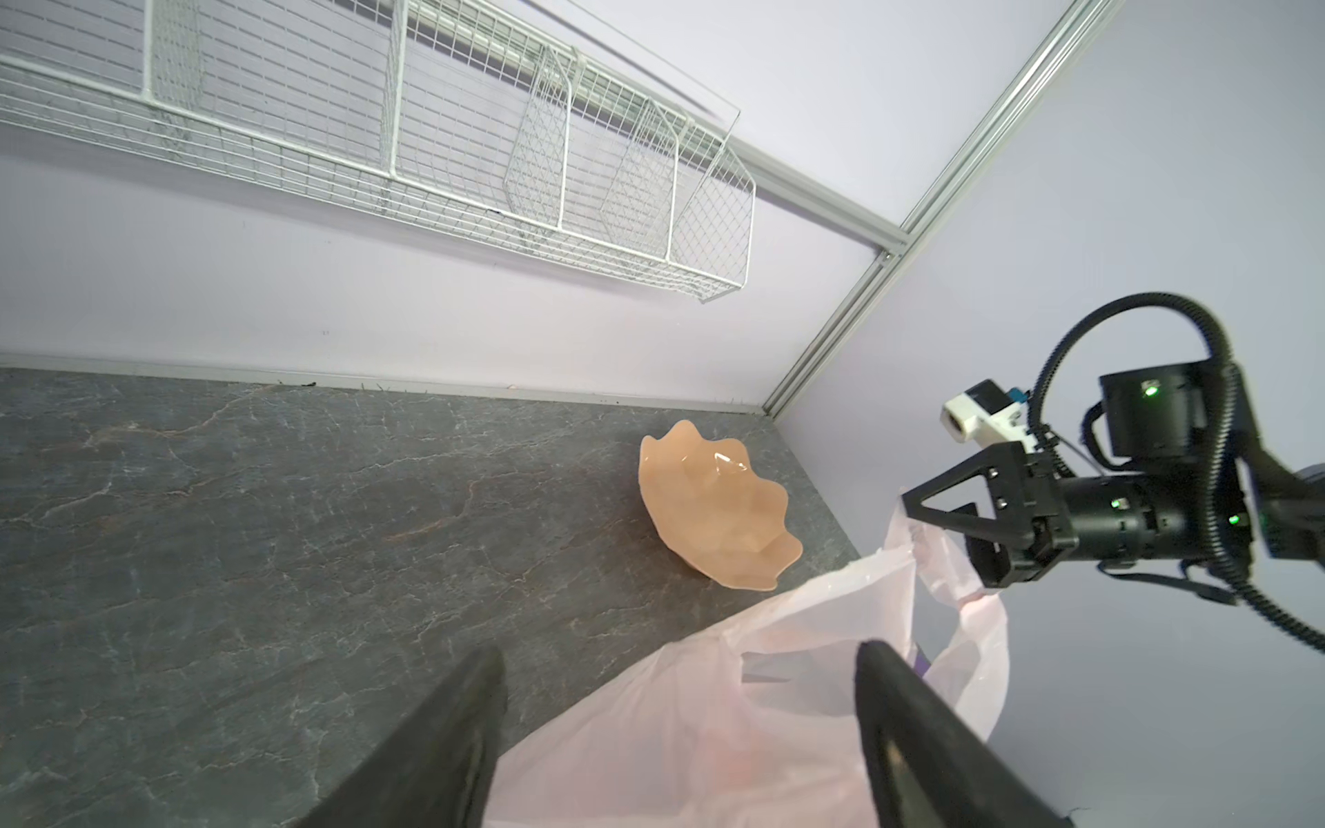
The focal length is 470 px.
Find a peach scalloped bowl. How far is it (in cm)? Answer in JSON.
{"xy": [708, 517], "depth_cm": 66.9}
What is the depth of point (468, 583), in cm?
45.6
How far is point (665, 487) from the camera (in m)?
0.66
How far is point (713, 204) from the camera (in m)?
0.60
